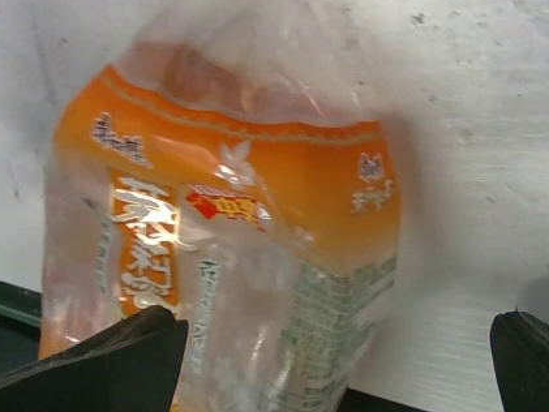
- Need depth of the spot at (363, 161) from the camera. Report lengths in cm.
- 14.1 centimetres
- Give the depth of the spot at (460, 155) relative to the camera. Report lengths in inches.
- 5.8 inches
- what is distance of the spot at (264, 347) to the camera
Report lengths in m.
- 0.155 metres
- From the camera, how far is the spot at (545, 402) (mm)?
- 100 millimetres
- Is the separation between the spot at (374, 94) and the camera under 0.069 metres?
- No
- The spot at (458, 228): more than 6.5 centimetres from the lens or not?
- Yes
